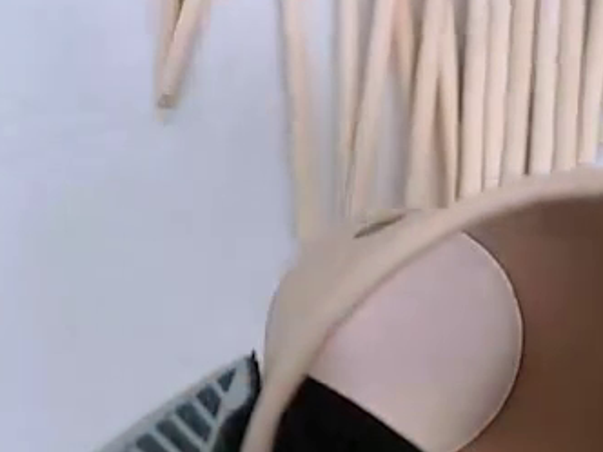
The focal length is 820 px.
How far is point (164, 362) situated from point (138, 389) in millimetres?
14

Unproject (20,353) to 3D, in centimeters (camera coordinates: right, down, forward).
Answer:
(-10.1, 4.6, 29.6)

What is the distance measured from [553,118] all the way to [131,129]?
134mm

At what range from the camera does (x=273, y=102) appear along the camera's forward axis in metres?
0.25

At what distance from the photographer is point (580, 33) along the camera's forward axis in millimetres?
209

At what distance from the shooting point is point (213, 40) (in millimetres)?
257

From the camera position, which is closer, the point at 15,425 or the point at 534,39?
the point at 534,39

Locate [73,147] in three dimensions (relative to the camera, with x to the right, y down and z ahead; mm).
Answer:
(-78, -27, 281)

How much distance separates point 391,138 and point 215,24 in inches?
2.65

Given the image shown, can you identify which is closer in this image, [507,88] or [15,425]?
[507,88]

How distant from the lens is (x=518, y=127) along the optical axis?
217mm

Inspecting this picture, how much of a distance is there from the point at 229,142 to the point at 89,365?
9.4cm

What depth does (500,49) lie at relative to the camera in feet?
0.71

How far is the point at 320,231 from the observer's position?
0.25m

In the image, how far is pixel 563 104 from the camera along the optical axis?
0.21 metres

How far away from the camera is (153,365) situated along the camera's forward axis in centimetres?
27.5

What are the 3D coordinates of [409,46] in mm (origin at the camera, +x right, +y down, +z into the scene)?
(30, -50, 230)

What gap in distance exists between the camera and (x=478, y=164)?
0.22 meters

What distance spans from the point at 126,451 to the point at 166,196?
0.550 feet
